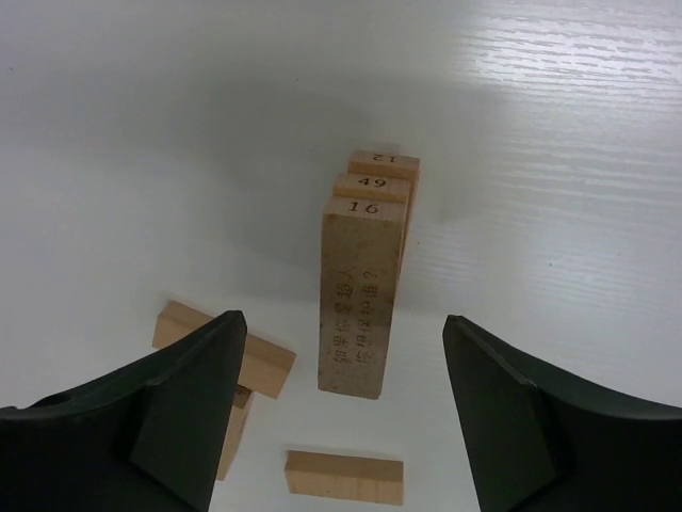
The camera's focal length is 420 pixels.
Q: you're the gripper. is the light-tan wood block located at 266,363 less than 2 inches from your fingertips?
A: no
